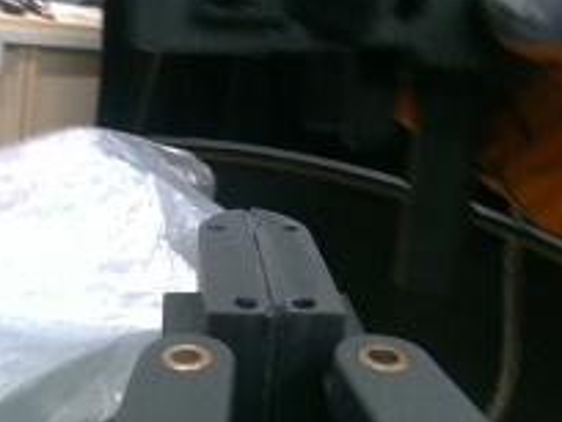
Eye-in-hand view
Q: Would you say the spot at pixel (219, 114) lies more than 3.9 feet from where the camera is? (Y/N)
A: Y.
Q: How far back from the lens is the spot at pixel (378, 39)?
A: 0.6 feet.
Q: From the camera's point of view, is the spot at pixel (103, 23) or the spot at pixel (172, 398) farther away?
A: The spot at pixel (103, 23).
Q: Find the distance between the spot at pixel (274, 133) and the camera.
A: 5.2 feet.
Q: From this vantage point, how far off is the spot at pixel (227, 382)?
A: 0.2 feet.
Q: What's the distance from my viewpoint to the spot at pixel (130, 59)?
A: 4.9 feet.
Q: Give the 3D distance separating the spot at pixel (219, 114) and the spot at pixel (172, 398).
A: 5.4 feet.
